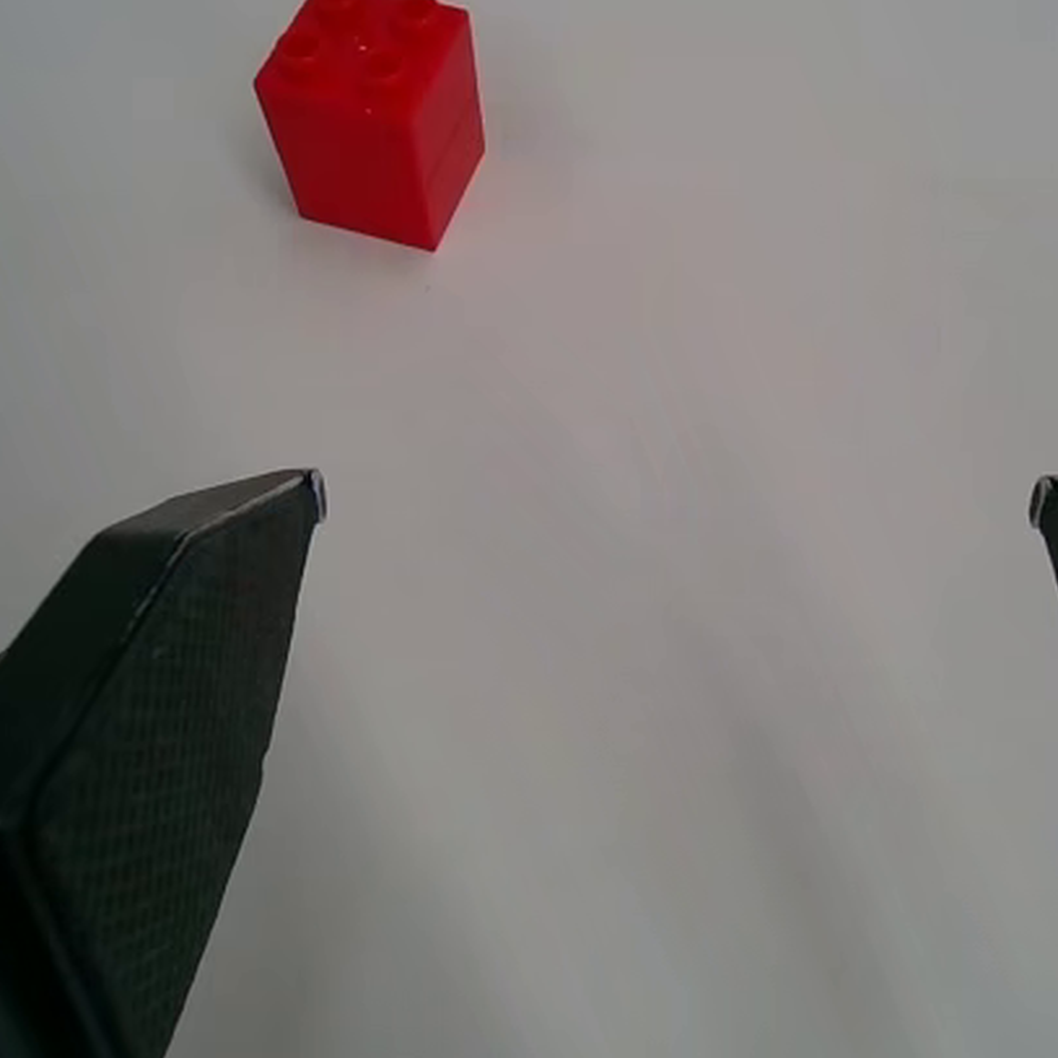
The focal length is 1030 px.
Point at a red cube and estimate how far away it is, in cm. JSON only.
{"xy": [366, 89], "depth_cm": 18.4}
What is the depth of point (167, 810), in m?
0.067
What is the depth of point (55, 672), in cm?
6.0
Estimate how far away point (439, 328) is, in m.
0.201
